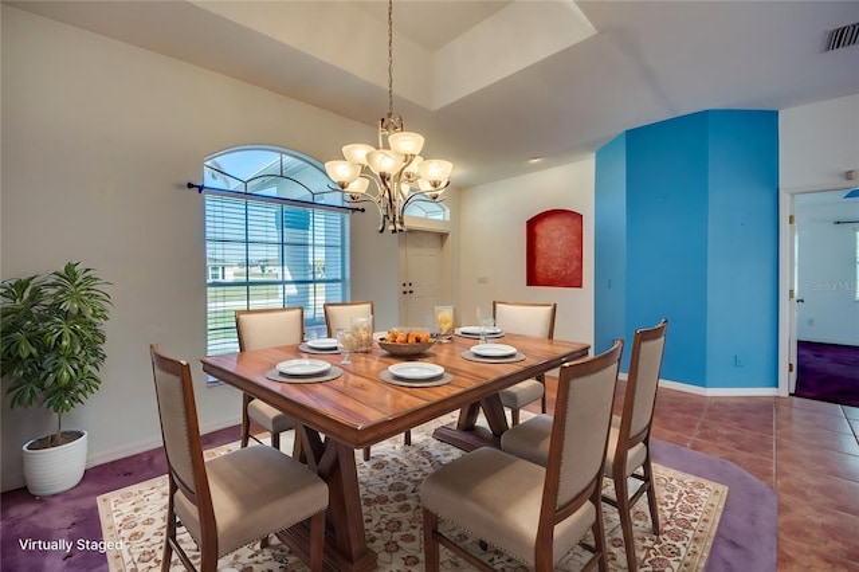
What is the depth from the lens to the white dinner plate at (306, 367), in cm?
166.3
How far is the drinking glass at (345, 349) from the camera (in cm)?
193.0
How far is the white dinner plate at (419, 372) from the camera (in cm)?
159.4
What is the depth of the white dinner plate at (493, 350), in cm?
196.1
